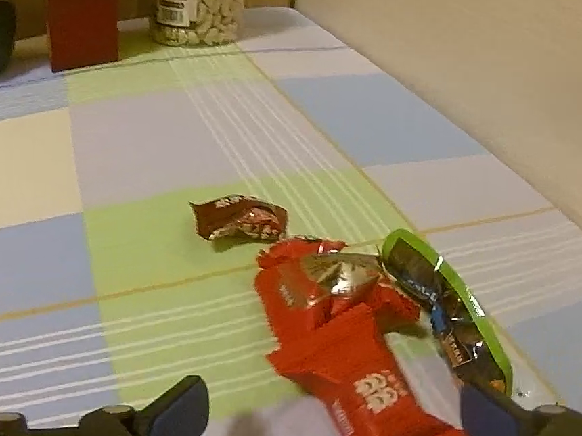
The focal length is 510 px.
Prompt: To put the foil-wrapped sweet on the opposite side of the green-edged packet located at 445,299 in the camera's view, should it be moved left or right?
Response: right

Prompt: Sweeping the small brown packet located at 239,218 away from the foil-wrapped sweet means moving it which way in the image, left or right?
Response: left

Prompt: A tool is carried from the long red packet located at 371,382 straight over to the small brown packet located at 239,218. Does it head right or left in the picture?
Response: left

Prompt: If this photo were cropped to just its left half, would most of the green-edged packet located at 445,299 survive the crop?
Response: no

